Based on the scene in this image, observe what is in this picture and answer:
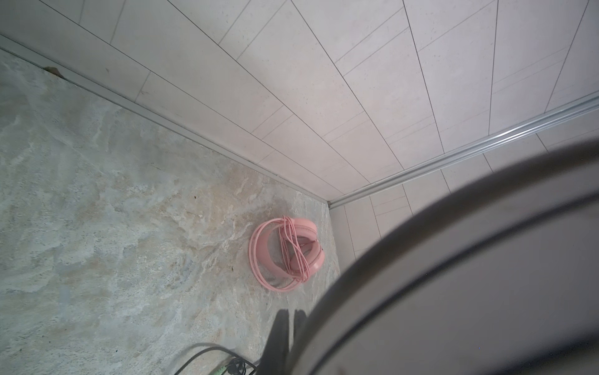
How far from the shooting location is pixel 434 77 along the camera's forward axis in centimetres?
45.9

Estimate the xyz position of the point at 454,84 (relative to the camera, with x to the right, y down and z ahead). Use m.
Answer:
(0.380, -0.248, 0.481)

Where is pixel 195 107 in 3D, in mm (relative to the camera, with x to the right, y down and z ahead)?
(-212, -192, 470)

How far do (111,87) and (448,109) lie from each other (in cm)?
77.1

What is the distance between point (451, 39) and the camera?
391 millimetres

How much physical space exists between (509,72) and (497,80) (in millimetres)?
22

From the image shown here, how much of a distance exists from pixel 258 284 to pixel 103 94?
474mm

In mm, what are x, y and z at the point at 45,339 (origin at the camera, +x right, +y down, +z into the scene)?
(-287, 153, 244)

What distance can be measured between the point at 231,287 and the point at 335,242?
1.996 ft

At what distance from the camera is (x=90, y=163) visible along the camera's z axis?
0.331 m

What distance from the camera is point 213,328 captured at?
39.6 cm

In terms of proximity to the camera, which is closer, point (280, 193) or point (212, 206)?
point (212, 206)

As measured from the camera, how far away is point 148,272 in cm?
34.5

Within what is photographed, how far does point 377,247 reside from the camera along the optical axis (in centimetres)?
4.6

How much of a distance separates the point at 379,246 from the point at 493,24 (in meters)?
0.563

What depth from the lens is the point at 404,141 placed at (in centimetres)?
65.6

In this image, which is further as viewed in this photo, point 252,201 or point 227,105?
point 252,201

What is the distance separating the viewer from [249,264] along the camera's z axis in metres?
0.506

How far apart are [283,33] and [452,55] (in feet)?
1.127

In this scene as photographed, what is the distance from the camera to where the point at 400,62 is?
0.423m

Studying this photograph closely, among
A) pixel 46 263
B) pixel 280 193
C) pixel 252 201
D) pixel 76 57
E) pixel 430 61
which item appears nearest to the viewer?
pixel 46 263

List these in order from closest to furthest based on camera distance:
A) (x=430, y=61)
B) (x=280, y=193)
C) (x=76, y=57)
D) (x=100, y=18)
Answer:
1. (x=100, y=18)
2. (x=76, y=57)
3. (x=430, y=61)
4. (x=280, y=193)

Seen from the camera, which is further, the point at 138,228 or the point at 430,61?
the point at 430,61
